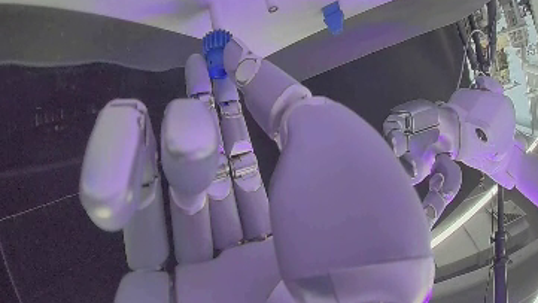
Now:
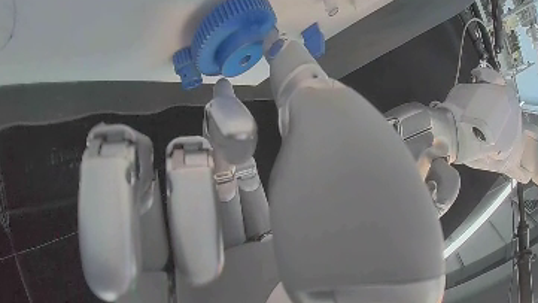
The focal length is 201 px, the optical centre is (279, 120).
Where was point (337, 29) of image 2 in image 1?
[356, 11]
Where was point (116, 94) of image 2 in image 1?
[128, 41]
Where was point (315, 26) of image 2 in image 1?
[336, 4]
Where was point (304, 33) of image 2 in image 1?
[325, 9]
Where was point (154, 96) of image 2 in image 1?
[165, 50]
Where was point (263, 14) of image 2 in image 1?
moved
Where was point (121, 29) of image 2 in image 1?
out of view
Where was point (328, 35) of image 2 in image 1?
[347, 15]
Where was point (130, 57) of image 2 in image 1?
out of view
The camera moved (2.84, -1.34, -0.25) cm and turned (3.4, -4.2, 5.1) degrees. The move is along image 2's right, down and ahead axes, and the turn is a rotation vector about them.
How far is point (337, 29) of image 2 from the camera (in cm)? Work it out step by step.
Same point in image 1: (356, 11)
Lens distortion: too large to triangulate
Estimated depth ≈ 23.1 cm
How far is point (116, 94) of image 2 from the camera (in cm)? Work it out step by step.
Same point in image 1: (128, 41)
Lens distortion: too large to triangulate
Estimated depth ≈ 13.8 cm
